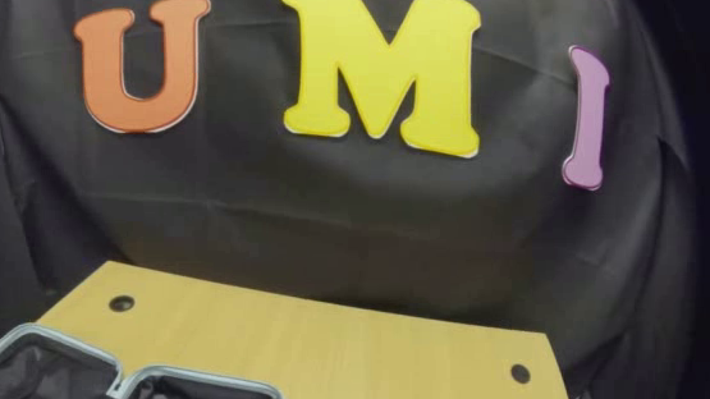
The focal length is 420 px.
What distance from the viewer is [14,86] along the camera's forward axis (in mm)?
761

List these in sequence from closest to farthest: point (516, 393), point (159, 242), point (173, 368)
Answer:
point (173, 368), point (516, 393), point (159, 242)

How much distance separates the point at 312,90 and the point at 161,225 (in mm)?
485

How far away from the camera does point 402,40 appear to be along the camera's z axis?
2.154 feet

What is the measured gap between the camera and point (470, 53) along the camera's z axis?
0.652 metres

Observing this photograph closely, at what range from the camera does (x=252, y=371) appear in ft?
1.864

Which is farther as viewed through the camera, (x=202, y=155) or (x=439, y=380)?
(x=202, y=155)

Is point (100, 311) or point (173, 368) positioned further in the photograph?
point (100, 311)

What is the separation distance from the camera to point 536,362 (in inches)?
26.67

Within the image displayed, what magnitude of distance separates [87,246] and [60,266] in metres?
0.170

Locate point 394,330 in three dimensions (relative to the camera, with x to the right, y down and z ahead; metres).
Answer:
(0.088, 0.273, 0.730)

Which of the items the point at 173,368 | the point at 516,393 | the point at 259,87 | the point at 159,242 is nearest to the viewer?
the point at 173,368

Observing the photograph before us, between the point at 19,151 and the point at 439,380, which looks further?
the point at 19,151

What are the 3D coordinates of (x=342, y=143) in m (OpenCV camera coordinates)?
(-0.019, -0.113, 0.726)

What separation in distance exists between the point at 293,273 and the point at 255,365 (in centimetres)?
27.7

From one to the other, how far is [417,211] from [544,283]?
337mm

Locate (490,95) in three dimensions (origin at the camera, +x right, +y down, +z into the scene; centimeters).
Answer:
(25.4, -20.9, 67.1)

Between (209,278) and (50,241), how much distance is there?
0.545 meters

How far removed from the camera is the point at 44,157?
82.1 centimetres

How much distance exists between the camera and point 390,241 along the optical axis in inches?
30.64

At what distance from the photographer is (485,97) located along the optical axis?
2.209ft

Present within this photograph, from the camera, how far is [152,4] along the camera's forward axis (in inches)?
27.01

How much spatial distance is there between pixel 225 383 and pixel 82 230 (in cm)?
73.5
